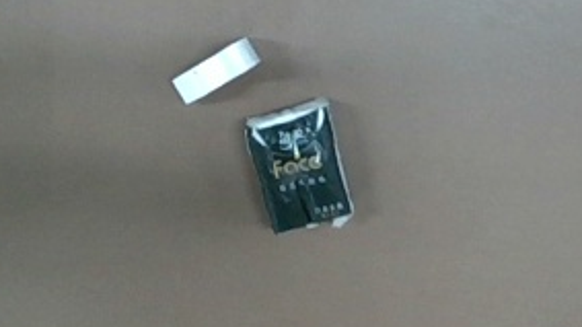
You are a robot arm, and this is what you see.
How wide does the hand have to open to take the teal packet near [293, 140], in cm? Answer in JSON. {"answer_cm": 5.1}
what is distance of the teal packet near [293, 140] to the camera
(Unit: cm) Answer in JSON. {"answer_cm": 49.1}
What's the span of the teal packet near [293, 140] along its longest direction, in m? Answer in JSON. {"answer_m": 0.075}
